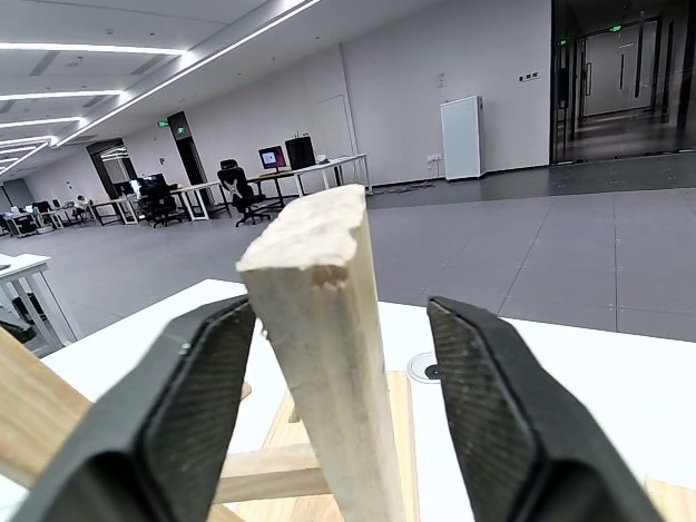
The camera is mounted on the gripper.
Quick one: how much further out is the spot at column 275, row 434 than the tilted leg @ column 324, row 326? Tell me briefly.
=> Just about 229 mm.
Where along the depth axis is the spot at column 360, row 297, counting from the camera? Answer in a sentence.
=> The spot at column 360, row 297 sits about 80 mm away.
Is the spot at column 312, row 363 nearer than 200 mm to the camera or not? Answer yes or no.
=> yes
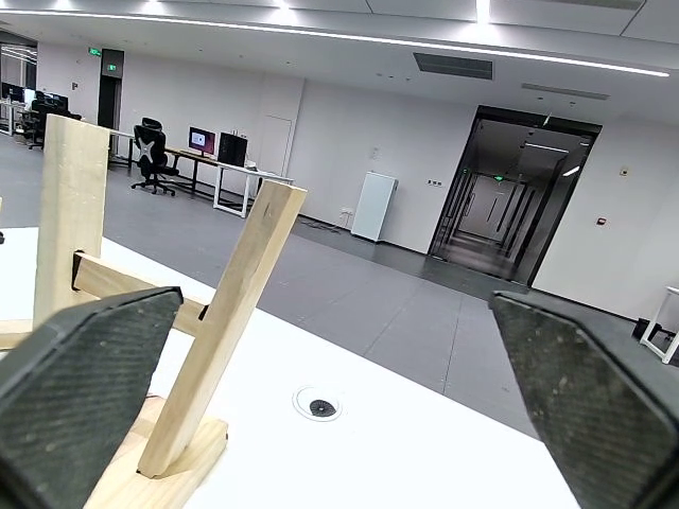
Where along the depth axis is the spot at column 210, row 444, counting from the camera? Answer in a sentence.
=> The spot at column 210, row 444 sits about 269 mm away.
Is the spot at column 88, row 150 nearer than 140 mm to the camera or not? Answer yes or no.
=> no
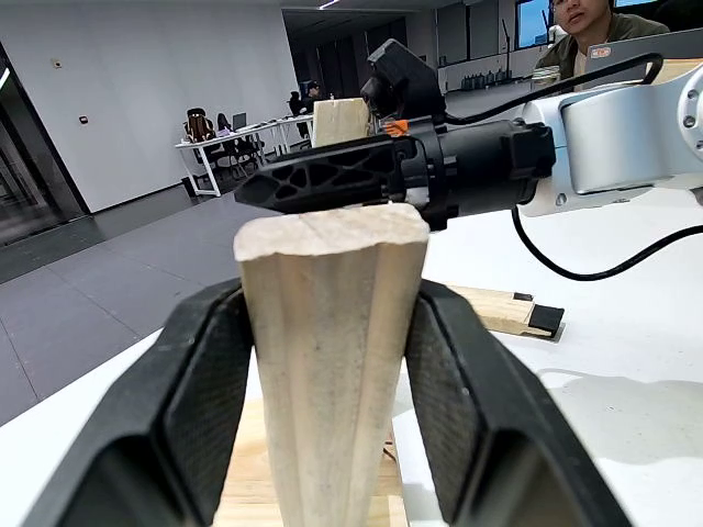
Where along the depth axis is the short upright leg @ column 328, row 361, counting from the camera? Answer in a sentence.
=> The short upright leg @ column 328, row 361 sits about 85 mm away.
Is the spot at column 211, row 327 nearer than 100 mm to the camera or not? Answer yes or no.
=> yes
